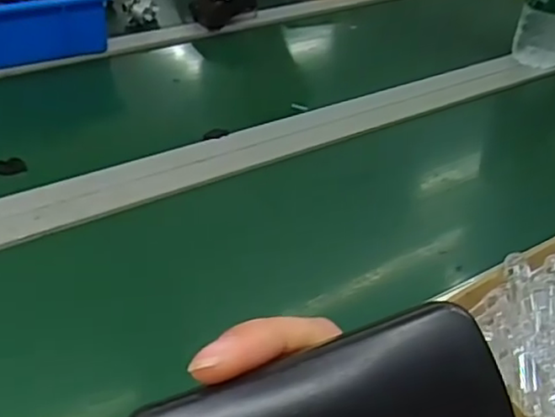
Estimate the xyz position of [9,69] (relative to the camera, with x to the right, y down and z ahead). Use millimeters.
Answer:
(-381, -194, 994)

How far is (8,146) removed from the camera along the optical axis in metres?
0.922

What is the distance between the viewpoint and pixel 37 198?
2.525 feet

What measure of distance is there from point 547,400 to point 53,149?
28.30 inches

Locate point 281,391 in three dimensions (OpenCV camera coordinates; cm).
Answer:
(0.1, 4.2, 14.5)

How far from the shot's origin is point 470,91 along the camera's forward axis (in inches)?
42.78

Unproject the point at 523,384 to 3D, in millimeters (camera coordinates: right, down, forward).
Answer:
(208, 148, 516)

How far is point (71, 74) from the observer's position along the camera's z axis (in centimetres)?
101.5

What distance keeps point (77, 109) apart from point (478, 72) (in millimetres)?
680

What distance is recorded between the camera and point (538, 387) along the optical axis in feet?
1.681

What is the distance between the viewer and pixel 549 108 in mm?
1118

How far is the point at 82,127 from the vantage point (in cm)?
97.8

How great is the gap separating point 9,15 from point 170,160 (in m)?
0.350

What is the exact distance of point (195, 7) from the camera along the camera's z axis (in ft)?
3.923

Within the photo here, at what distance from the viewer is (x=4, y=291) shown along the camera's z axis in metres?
0.934
